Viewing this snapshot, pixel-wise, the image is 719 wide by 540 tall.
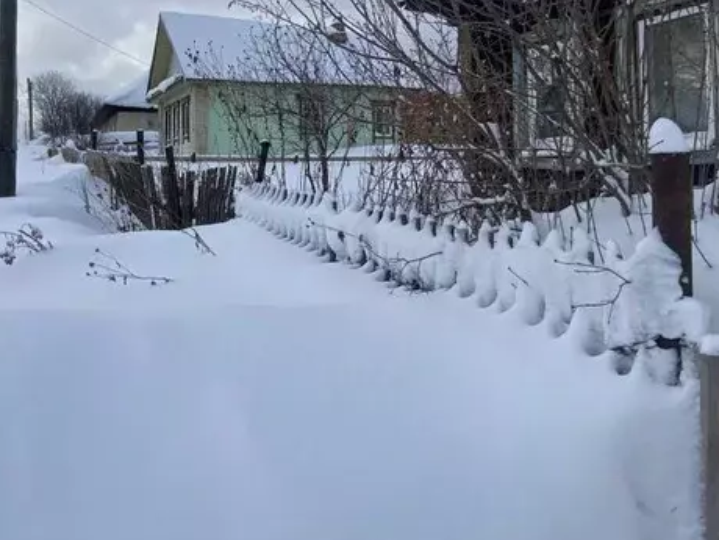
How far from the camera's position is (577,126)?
3172mm

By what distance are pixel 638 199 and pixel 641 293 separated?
117cm

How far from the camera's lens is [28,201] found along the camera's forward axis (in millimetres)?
9839

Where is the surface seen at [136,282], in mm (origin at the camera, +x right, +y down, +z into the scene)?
(-1100, 42, 3879)

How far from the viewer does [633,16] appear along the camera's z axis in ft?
10.7

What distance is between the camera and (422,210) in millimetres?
4972

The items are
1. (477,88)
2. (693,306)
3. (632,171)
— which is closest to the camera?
(693,306)

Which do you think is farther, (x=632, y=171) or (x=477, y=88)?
(x=477, y=88)

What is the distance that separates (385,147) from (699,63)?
2.82 meters

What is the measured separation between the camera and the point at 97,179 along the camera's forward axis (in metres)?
11.0

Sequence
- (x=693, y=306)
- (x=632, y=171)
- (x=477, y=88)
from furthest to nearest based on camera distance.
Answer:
(x=477, y=88), (x=632, y=171), (x=693, y=306)

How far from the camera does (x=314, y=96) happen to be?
672cm

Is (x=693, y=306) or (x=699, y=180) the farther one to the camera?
(x=699, y=180)

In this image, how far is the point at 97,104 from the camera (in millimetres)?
54678

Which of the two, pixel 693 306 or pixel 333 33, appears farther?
pixel 333 33

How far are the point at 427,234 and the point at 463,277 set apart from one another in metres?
0.40

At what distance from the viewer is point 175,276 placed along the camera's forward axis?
4097 millimetres

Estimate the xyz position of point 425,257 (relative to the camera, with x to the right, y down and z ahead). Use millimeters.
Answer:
(285, -71, 3359)

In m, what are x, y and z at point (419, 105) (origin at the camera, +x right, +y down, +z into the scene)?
(0.36, -0.99, 4.55)

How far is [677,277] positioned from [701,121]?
6.23ft

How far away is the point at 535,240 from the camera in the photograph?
2.82 meters

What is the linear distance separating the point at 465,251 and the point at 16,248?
12.1 feet

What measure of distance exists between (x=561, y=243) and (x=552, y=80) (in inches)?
36.1
